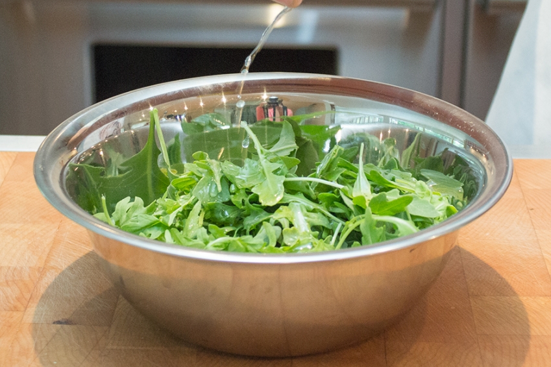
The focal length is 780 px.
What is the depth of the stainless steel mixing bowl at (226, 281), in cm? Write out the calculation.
Edge pixels: (34, 177), (511, 177)
Real span ≈ 32.8 cm
Span in the image = 511 - 34 = 477 px
Depth = focal length * real span / span in the image = 780 * 32.8 / 477 = 53.6 cm
